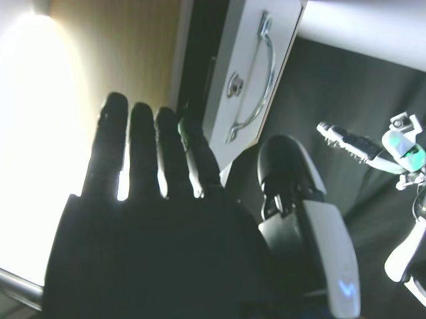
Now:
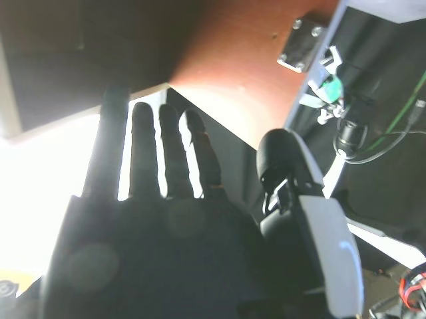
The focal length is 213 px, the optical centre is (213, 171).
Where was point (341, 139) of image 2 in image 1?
[422, 207]
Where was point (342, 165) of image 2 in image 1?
[421, 234]
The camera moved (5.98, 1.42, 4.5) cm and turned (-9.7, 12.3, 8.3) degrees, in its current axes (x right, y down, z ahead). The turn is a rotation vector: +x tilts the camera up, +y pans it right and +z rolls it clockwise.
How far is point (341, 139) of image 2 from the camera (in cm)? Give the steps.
Match in image 1: (422, 207)
Lens distortion: too large to triangulate
Depth by eye ~ 52.5 cm
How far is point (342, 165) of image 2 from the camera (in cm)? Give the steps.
Match in image 1: (421, 234)
Lens distortion: too large to triangulate
Depth by eye ~ 54.8 cm
